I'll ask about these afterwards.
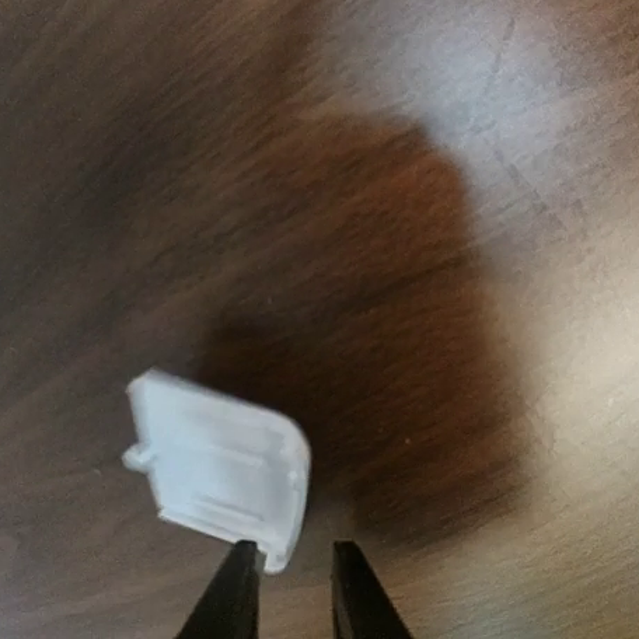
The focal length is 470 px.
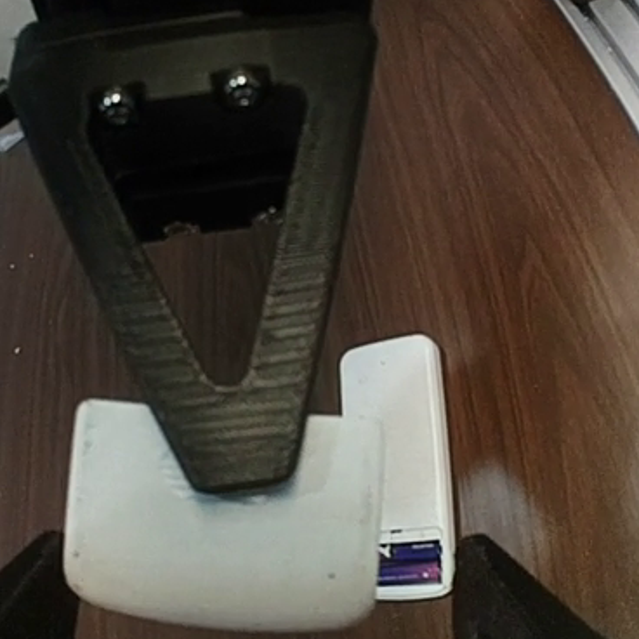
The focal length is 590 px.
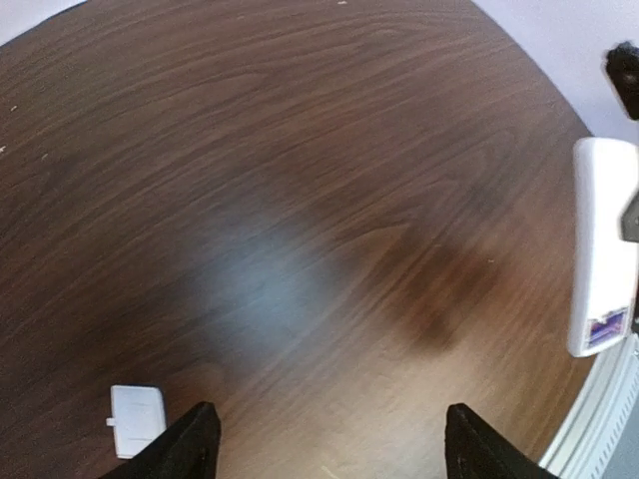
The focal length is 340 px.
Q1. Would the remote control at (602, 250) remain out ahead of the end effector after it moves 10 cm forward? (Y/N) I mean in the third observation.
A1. N

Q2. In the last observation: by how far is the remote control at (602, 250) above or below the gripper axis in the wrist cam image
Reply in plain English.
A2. About 2.6 cm up.

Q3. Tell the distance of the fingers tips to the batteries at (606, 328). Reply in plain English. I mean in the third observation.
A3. My estimate: 18.8 cm.

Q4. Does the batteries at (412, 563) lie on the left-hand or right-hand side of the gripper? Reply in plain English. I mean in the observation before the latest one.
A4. Right for the batteries at (412, 563).

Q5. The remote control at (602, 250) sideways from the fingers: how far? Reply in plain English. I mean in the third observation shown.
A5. It comes to 15.2 cm right.

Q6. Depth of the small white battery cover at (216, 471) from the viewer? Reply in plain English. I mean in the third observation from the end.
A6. The small white battery cover at (216, 471) sits about 10.3 cm away.

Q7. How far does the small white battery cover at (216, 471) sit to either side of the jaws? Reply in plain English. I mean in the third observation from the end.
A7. Something like 1.8 cm left.

